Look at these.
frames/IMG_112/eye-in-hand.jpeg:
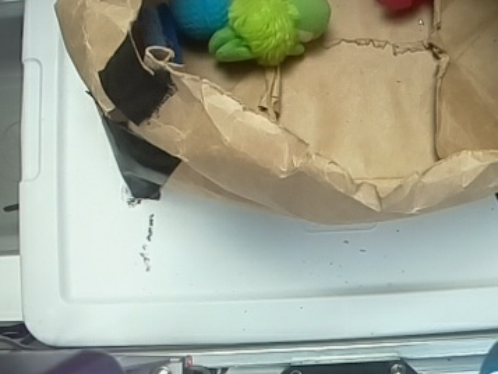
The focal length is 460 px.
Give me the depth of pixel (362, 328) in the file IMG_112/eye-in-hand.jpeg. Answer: approximately 10.8in
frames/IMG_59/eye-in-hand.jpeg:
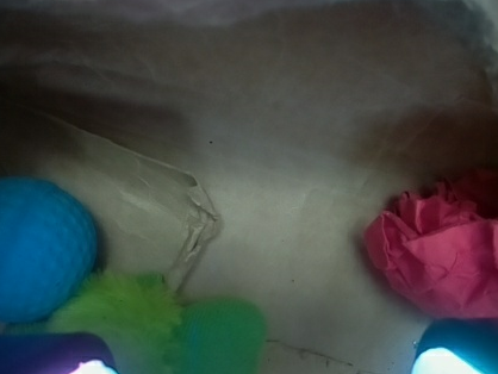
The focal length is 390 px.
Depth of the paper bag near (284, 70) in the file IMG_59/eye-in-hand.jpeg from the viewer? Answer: approximately 4.6in
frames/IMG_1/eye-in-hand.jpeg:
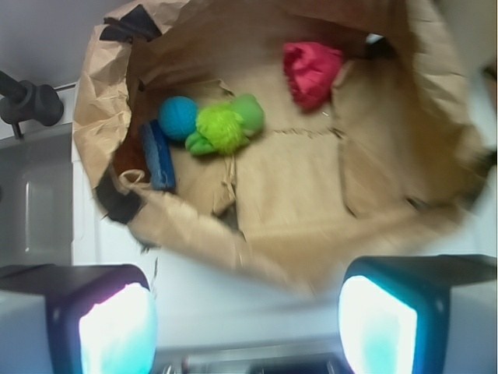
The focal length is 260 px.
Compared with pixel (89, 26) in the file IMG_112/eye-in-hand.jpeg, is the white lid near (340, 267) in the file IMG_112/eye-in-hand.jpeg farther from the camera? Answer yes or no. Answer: yes
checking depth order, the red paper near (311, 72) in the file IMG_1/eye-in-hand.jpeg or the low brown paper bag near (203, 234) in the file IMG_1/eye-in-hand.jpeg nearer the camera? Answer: the low brown paper bag
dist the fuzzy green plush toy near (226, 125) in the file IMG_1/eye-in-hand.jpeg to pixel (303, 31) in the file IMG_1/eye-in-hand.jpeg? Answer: approximately 4.8in
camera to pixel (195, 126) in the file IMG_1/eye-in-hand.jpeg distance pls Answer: approximately 9.1in
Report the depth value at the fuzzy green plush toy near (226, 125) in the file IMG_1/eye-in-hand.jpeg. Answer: approximately 8.7in
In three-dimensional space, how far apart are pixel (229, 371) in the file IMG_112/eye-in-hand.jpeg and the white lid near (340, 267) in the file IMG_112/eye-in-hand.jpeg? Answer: approximately 3.7in
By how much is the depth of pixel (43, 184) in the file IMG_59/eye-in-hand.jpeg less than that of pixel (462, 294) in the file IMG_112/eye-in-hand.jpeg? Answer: 6.3in
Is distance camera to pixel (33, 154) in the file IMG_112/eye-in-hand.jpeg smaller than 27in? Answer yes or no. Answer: yes
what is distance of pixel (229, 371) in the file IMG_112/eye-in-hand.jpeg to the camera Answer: approximately 11.0in
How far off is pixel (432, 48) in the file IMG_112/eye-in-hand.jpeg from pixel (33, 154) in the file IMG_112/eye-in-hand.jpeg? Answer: approximately 10.7in
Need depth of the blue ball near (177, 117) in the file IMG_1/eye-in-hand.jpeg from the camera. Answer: approximately 8.9in
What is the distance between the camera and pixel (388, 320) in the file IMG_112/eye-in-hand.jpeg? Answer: approximately 10.8in
